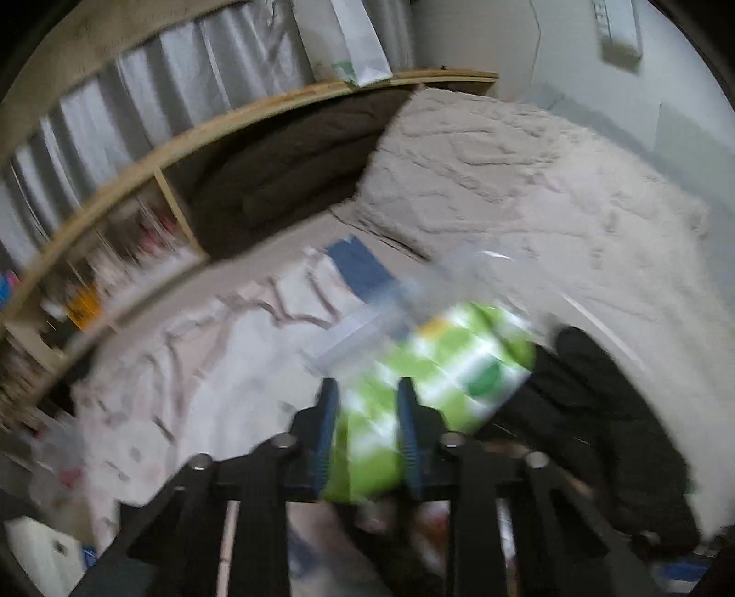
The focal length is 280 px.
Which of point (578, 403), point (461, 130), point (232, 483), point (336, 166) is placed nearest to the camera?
point (232, 483)

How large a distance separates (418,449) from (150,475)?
472mm

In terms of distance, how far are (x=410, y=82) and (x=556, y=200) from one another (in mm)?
550

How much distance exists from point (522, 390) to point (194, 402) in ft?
1.458

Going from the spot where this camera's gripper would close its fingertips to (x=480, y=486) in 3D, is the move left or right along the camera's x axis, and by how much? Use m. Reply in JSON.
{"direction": "right", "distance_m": 0.030}

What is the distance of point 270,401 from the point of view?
0.374m

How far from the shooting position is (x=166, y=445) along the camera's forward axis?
1.073 feet

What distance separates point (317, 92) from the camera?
47.4cm

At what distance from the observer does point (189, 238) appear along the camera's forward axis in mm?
554

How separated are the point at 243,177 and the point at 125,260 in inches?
17.04

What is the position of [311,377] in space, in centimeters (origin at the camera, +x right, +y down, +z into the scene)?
(-7.5, 9.0, 38.7)

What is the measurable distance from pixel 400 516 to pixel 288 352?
294 millimetres

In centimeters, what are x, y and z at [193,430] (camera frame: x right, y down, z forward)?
(-26.2, 17.8, 34.6)

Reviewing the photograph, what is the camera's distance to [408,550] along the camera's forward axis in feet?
0.522

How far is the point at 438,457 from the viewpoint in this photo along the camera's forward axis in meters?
0.076

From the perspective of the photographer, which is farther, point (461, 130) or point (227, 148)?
point (227, 148)

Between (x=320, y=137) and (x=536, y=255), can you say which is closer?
(x=536, y=255)

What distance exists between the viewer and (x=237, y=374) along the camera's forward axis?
404mm

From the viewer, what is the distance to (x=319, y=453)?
0.265ft

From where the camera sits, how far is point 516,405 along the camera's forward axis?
0.191m

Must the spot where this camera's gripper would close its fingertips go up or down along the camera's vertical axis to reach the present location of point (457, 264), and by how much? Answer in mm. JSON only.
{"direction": "up", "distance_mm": 73}

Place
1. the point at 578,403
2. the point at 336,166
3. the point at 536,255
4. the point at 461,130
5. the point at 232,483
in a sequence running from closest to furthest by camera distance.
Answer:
the point at 232,483 < the point at 578,403 < the point at 536,255 < the point at 461,130 < the point at 336,166

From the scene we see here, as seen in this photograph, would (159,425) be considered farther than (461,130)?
No

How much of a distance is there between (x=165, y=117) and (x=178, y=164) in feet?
0.705

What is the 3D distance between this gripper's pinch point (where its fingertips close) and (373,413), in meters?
0.043

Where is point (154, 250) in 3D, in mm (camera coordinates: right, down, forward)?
(-552, -167, 572)

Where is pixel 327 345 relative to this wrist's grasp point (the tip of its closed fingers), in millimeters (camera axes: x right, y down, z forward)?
(-25, -13, 58)
